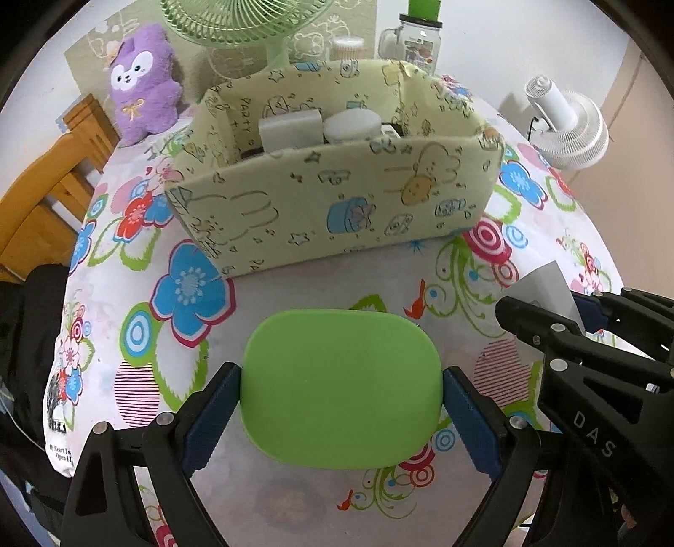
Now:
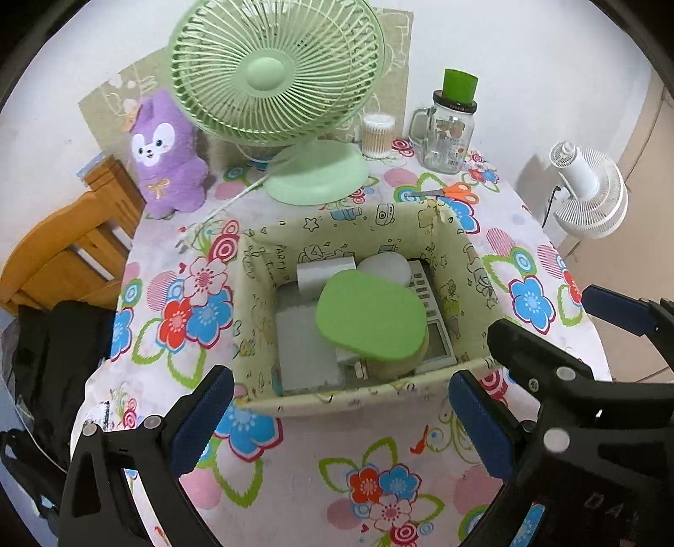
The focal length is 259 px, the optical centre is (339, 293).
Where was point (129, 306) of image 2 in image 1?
[93, 219]
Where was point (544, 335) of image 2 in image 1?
[540, 210]
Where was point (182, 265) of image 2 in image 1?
[149, 169]
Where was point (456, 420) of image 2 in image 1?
[458, 278]
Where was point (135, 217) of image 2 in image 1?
[108, 150]
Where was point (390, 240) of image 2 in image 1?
[357, 95]
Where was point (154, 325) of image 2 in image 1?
[114, 225]
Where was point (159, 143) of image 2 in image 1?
[137, 68]
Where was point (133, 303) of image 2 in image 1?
[97, 215]
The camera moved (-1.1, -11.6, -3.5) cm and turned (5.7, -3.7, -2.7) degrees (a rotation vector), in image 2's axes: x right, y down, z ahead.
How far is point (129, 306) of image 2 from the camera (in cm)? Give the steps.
Match in image 1: (93, 219)
Lens distortion: too large to triangulate
Depth ≈ 29.2 cm
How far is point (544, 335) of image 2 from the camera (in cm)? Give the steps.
Match in image 1: (540, 210)
Lens distortion: too large to triangulate
Depth ≈ 24.9 cm
